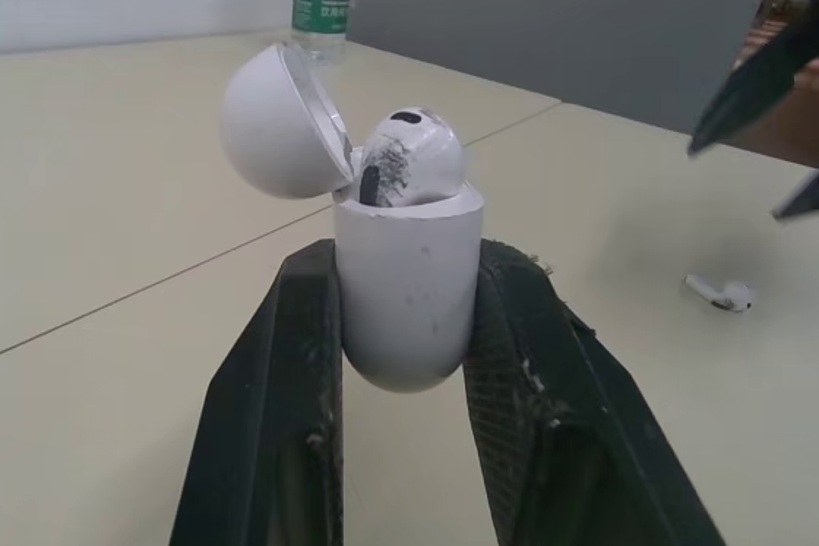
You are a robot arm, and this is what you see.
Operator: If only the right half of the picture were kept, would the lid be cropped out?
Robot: Yes.
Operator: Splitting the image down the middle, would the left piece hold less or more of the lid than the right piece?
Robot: More.
